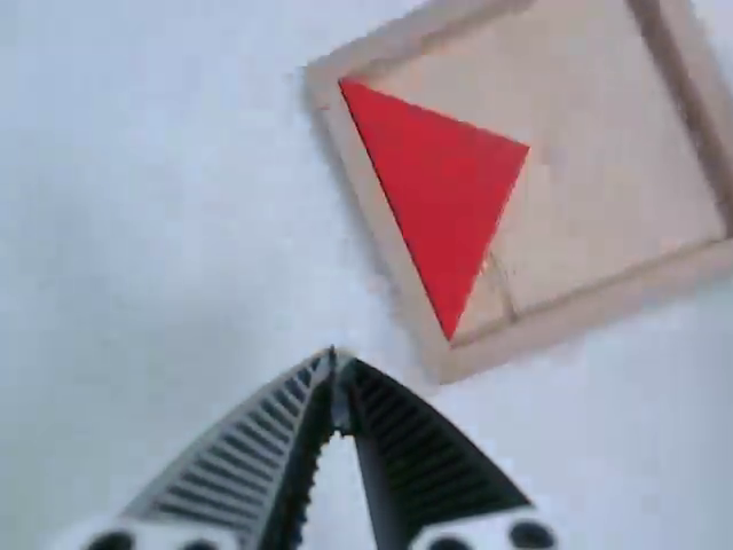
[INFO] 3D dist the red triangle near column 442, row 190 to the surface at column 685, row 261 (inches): 3
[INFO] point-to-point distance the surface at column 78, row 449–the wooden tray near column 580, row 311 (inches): 7
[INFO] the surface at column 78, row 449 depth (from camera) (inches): 8
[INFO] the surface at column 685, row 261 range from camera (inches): 7
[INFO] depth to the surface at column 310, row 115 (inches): 7
